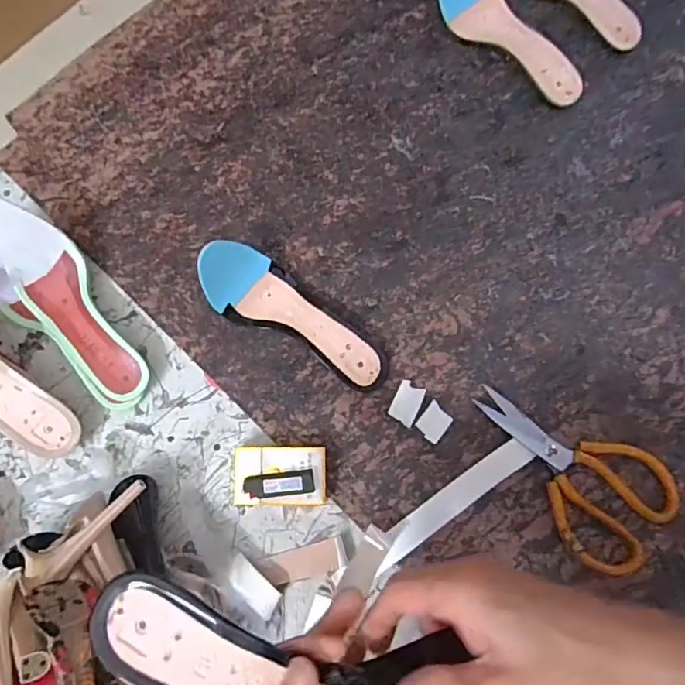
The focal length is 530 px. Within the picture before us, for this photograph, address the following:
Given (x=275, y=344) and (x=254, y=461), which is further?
(x=275, y=344)

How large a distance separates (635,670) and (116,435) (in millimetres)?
468

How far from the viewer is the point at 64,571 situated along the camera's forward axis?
16.49 inches

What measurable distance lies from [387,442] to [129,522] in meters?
0.261

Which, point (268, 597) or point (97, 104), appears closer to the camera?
point (268, 597)

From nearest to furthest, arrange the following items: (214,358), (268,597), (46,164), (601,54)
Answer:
(268,597) → (214,358) → (46,164) → (601,54)

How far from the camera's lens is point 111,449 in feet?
1.717

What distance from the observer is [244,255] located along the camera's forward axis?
543 mm

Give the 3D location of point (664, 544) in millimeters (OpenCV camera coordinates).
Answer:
(312, 198, 524)

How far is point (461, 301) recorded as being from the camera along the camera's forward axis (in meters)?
0.582

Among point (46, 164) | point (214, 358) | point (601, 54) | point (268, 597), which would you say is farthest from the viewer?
point (601, 54)

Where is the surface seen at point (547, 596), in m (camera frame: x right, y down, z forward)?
(0.108, 0.135, 0.279)

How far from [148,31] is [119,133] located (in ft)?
0.471

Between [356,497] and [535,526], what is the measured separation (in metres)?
0.178

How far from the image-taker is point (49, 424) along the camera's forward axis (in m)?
0.499

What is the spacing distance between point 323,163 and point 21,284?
35.4cm

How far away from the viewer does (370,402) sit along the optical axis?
550 mm

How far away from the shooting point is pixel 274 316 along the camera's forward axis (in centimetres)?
55.8

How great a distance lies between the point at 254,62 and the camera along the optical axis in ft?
2.147

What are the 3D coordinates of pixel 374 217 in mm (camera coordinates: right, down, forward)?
(34, -139, 605)

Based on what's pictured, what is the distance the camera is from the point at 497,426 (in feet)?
1.773

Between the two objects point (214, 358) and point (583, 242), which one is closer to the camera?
point (214, 358)

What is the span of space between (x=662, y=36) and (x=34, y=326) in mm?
799
